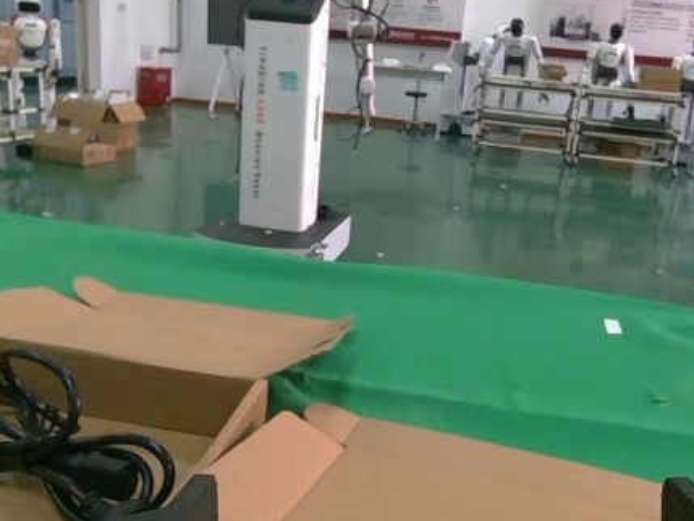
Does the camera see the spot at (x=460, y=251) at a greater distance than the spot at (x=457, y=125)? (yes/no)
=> no
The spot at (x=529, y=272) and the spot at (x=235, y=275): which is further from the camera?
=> the spot at (x=529, y=272)
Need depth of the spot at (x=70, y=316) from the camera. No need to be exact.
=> 0.6 m
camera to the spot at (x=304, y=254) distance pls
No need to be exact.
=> 2.4 m
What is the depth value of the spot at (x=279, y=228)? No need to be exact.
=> 2.6 m
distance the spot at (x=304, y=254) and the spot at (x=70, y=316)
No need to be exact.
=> 1.8 m
